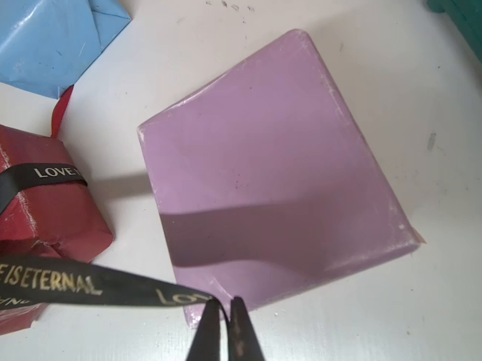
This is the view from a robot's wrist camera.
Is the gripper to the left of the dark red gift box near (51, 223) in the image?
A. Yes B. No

B.

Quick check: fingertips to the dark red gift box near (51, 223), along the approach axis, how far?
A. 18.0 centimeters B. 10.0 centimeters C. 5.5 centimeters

B.

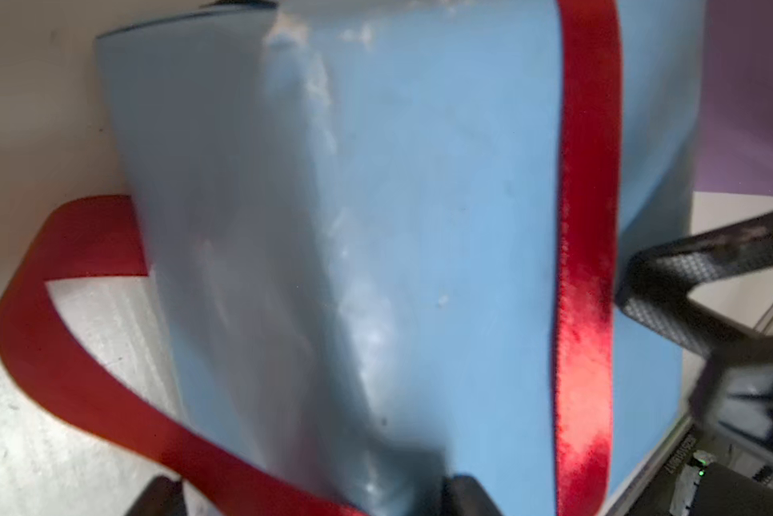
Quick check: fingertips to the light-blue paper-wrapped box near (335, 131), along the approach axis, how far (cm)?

0.7 centimeters.

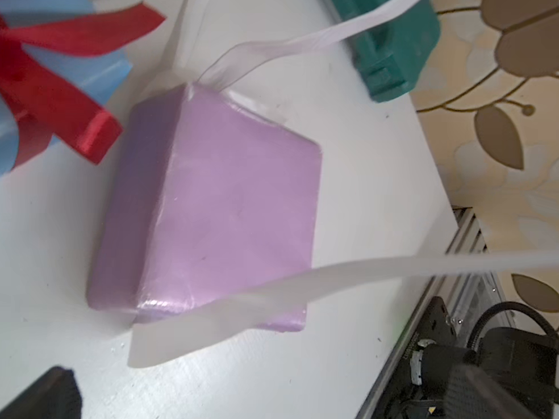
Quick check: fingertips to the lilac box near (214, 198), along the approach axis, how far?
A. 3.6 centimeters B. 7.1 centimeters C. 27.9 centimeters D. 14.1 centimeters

D.

